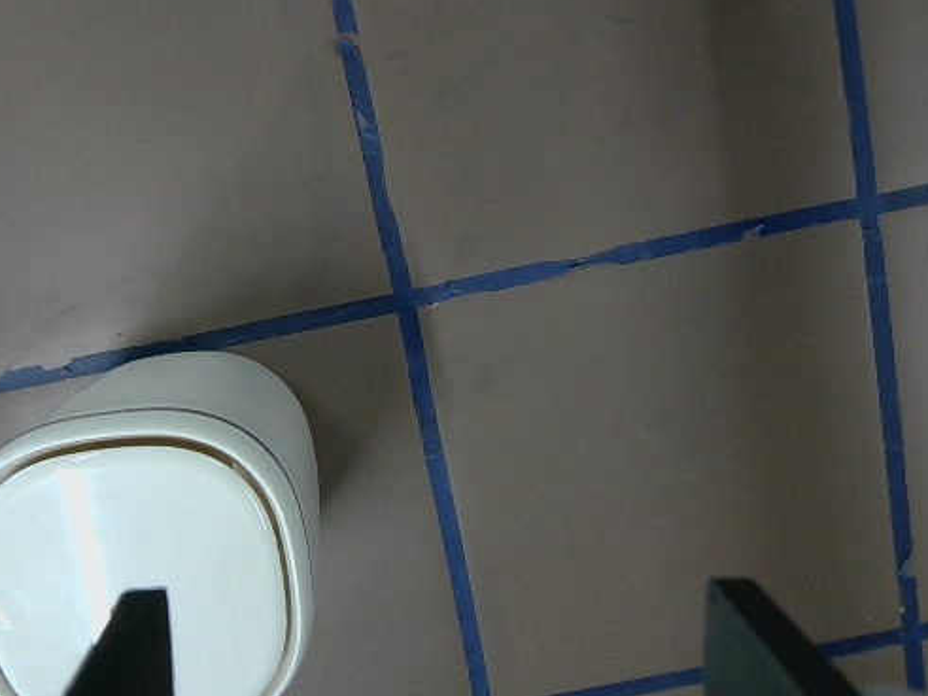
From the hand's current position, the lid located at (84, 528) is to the left.
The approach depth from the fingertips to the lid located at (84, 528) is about 155 millimetres.
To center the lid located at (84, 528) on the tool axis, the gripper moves 115 millimetres to the left and 47 millimetres down.
